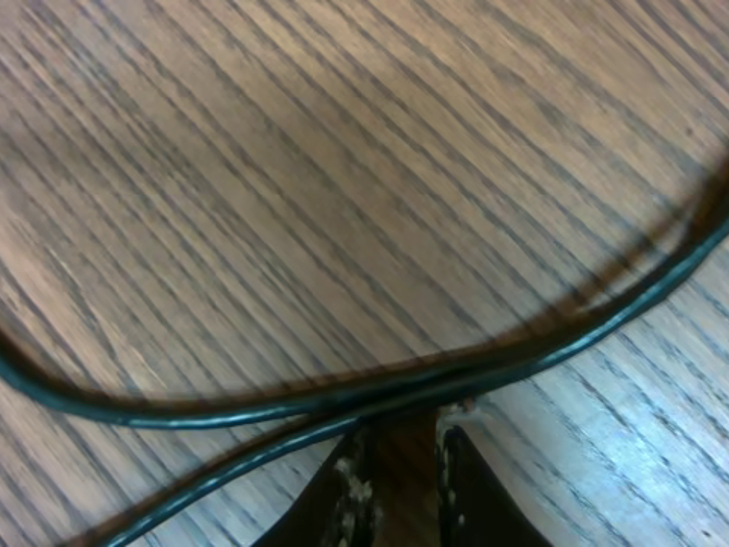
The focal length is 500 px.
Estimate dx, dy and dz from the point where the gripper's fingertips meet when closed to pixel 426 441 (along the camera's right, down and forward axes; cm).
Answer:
(0.4, -0.1, 0.2)

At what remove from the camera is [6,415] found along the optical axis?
0.358 feet

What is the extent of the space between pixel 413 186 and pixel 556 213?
3.0cm

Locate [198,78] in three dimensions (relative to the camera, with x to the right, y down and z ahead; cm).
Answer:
(-3.6, -4.3, 11.2)

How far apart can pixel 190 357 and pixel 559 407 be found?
76mm

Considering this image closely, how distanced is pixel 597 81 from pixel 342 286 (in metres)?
0.070

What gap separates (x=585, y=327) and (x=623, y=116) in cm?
4.6

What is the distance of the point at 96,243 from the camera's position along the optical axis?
0.110 meters

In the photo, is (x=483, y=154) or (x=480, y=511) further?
(x=483, y=154)

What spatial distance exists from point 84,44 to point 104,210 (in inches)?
1.51

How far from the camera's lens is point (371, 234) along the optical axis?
0.103 meters

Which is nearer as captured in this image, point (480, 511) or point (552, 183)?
point (480, 511)

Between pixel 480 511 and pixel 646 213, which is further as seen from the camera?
pixel 646 213

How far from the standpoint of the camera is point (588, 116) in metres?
0.100

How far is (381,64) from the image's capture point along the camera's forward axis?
107mm

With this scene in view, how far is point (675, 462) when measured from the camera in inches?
3.58

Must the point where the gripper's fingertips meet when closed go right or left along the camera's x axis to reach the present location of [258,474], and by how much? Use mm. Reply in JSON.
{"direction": "left", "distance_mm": 29}

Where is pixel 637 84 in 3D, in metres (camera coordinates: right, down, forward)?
(0.058, -0.040, 0.100)

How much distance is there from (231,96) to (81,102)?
0.111 ft

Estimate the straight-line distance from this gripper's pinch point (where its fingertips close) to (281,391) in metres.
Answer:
0.028

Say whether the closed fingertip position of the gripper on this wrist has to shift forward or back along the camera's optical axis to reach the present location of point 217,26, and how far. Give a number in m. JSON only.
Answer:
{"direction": "forward", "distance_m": 0.017}

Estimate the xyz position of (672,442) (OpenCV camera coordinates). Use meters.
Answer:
(0.061, 0.033, 0.091)

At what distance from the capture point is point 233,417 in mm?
101

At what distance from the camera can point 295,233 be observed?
0.346ft

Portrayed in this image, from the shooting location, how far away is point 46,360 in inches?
4.28
